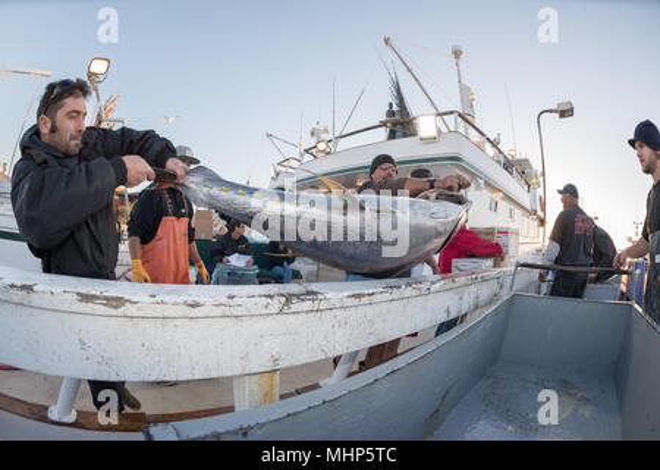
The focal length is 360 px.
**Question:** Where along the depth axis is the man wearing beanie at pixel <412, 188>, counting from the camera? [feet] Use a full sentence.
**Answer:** From where the picture was taken, the man wearing beanie at pixel <412, 188> is about 8.8 feet away.

